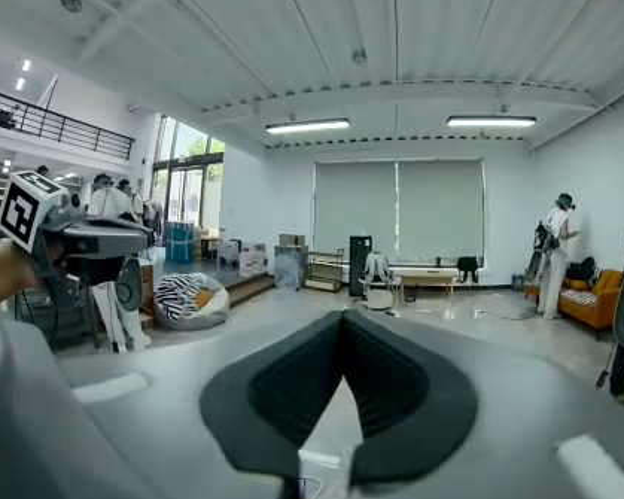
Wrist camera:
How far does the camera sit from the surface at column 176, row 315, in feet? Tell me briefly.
Looks like 8.5 feet.
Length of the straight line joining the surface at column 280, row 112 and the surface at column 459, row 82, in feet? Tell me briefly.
About 7.7 feet apart.
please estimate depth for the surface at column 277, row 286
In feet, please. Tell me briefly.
Close to 15.5 feet.
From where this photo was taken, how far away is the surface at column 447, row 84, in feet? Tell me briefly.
About 6.1 feet from the camera.
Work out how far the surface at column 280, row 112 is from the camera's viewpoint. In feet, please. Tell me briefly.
Depth: 8.9 feet.
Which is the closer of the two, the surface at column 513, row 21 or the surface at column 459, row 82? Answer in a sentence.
It's the surface at column 513, row 21.
